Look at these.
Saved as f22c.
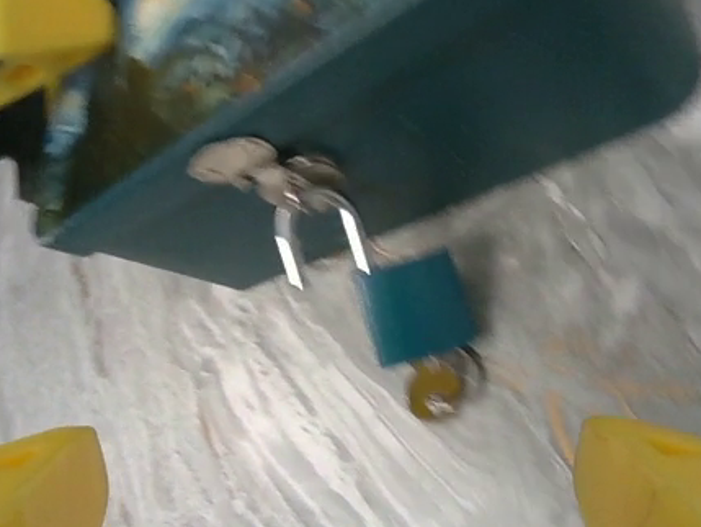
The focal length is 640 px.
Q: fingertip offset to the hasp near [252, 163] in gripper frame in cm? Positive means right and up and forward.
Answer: -1.9, 2.0, 6.2
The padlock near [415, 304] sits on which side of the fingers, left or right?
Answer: right
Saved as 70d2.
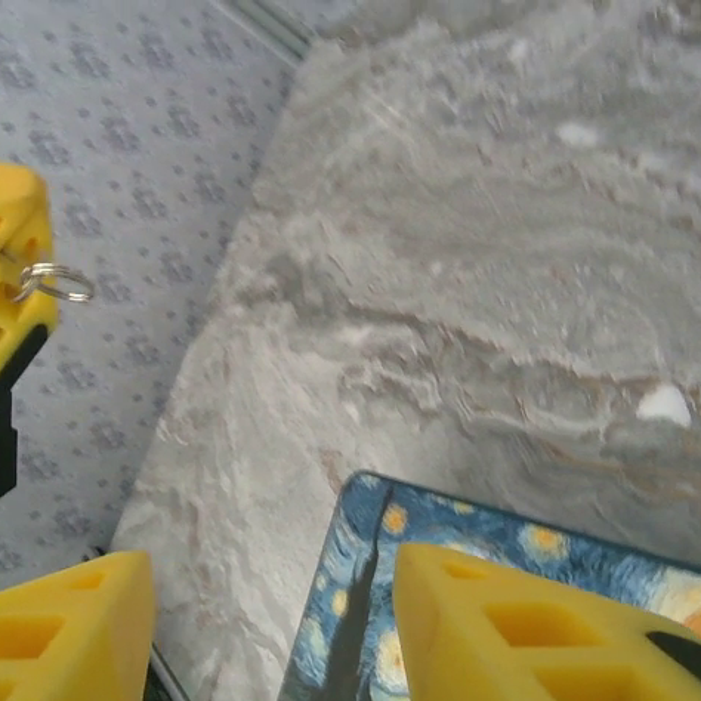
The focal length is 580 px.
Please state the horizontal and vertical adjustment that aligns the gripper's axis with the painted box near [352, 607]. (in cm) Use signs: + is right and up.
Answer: 3.6, -13.9
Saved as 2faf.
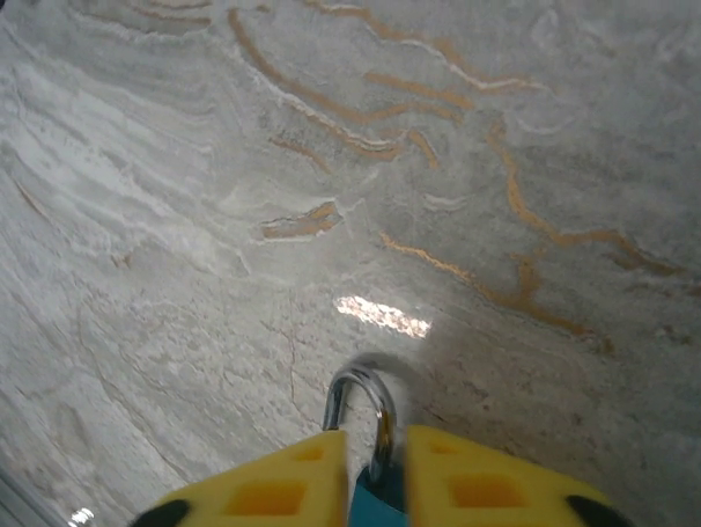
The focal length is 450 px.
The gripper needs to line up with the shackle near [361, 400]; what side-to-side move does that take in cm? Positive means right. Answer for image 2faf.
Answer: -0.4
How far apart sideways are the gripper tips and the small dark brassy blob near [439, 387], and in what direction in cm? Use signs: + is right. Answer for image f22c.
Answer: 2.5
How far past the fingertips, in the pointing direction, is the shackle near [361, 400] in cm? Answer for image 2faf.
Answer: 1.5
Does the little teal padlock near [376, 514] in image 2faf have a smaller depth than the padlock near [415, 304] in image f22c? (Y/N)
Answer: Y
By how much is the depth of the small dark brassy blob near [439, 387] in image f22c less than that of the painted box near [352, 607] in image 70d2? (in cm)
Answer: 9.6
